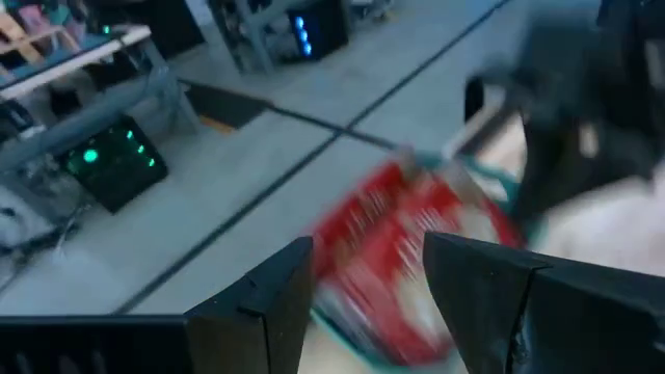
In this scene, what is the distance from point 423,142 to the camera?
1710 millimetres

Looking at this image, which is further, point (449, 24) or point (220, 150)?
point (449, 24)

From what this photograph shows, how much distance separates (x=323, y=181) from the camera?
1756 millimetres

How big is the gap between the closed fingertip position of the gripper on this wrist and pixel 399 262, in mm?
150

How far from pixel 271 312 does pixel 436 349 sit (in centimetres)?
19.5

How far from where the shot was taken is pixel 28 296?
179.3 cm

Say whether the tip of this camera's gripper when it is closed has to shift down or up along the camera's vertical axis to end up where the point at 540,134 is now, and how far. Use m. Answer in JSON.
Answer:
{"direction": "up", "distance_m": 0.056}

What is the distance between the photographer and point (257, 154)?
7.059 ft

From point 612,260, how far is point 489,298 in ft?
1.034

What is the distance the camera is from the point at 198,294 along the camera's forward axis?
1443 millimetres

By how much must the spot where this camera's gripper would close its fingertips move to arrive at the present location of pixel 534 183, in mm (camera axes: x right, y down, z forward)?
(126, -24, 119)

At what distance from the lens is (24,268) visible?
197.9 cm

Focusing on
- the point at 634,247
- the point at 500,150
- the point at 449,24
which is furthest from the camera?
the point at 449,24

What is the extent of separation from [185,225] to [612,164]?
1927 millimetres

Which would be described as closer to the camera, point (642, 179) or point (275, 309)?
point (275, 309)

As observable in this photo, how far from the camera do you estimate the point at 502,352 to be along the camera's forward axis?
6.4cm

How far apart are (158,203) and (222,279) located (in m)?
0.925

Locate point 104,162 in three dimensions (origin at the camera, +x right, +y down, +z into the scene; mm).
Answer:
(-1403, -169, 2026)

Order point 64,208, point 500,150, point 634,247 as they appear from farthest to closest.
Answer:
point 64,208 > point 500,150 > point 634,247

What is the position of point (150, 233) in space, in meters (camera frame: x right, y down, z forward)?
(-1.042, 0.241, 1.883)

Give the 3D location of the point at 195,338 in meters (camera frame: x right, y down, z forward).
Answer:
(-0.016, 0.017, 0.040)

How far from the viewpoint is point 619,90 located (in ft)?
0.610

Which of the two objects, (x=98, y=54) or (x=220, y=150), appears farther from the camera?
(x=220, y=150)

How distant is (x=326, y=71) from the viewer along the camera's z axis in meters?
2.750

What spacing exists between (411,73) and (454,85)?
381mm

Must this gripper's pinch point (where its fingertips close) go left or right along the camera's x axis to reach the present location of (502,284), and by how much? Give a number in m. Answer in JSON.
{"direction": "right", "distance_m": 0.023}

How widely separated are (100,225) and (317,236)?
232.7 cm
